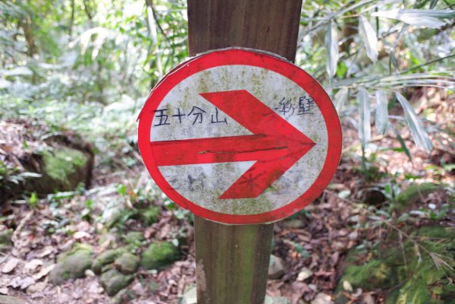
Looking from the camera, how much further away is the mossy rock near (59, 169) than the bamboo leaf near (418, 17)?

109.1 centimeters

Looking from the camera, how much further away is the point at (280, 235) than the point at (381, 122)?

73.8 centimeters

i need the depth for the point at (216, 64)

60.7 centimeters

Tell me how far into the scene the point at (333, 130) sits, measured from the camera.

63.8 centimeters

